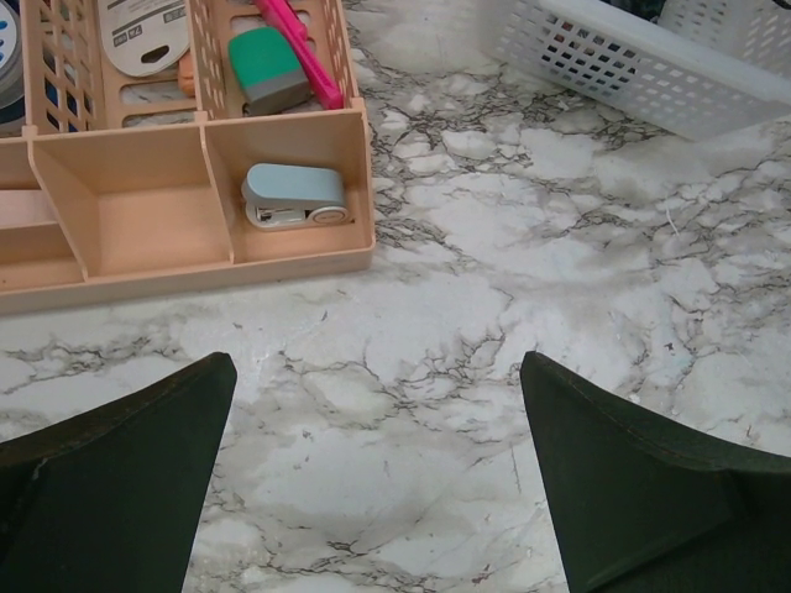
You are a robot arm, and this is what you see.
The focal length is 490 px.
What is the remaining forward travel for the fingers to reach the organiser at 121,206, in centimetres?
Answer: The along-axis distance from the fingertips to the organiser at 121,206 works out to 14.9 cm.
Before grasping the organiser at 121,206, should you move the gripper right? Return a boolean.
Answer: False
